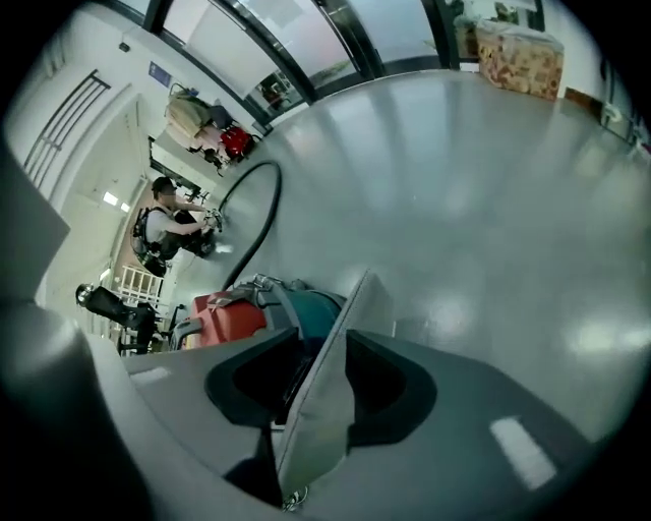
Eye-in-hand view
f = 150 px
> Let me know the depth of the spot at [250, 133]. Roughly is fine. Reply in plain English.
Approximately 174 cm.
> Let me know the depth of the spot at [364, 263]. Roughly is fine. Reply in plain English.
Approximately 52 cm.
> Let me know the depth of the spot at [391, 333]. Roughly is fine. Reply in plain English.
Approximately 40 cm.
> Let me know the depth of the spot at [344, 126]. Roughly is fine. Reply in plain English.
Approximately 90 cm.
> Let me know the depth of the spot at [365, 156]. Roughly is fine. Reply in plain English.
Approximately 69 cm.
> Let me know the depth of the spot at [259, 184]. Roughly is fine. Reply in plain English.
Approximately 122 cm.
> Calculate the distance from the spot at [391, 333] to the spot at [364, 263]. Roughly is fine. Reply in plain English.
Looks like 24 cm.
